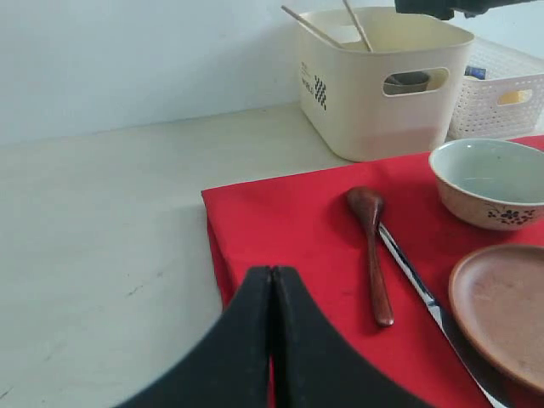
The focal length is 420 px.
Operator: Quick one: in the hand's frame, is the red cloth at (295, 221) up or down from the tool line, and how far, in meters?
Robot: down 0.113 m
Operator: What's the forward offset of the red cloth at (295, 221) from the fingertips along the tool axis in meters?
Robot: 0.286 m
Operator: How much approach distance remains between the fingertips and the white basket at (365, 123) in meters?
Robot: 0.392 m
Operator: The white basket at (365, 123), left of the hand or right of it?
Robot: right
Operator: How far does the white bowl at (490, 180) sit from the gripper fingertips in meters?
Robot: 0.413 m
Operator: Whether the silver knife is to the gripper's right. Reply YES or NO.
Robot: YES
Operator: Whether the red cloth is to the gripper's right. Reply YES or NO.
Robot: YES
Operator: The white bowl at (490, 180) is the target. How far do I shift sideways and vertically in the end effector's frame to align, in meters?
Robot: right 0.236 m / down 0.084 m
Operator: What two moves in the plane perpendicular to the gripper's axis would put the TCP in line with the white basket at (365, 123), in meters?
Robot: right 0.112 m / down 0.035 m
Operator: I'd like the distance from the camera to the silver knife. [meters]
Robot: 0.288 m
